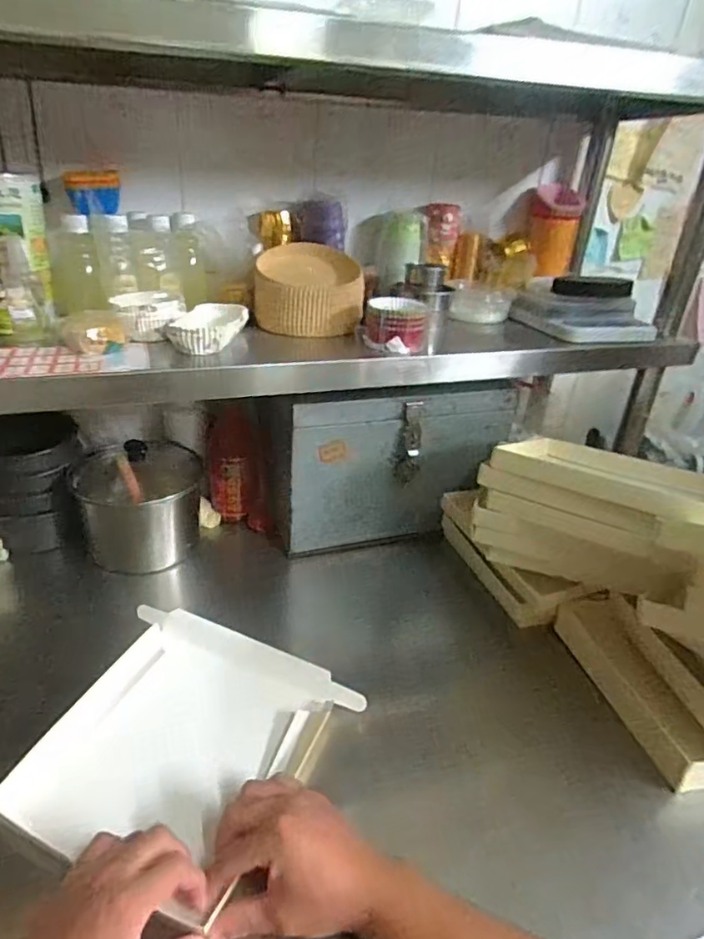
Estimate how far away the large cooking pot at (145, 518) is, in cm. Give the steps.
Opposite edges: (136, 439), (136, 575)
Actual size: about 20.8 cm
Apparent size = 575 - 439 = 136 px
Focal length: about 560 px
Depth = focal length * actual size / apparent size = 560 * 20.8 / 136 = 85.6 cm
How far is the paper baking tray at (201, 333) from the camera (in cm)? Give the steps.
Opposite edges: (176, 350), (243, 305)
Actual size: about 10.2 cm
Apparent size = sqrt((243 - 176)^2 + (350 - 305)^2) = 81 px
Depth = focal length * actual size / apparent size = 560 * 10.2 / 81 = 70.5 cm
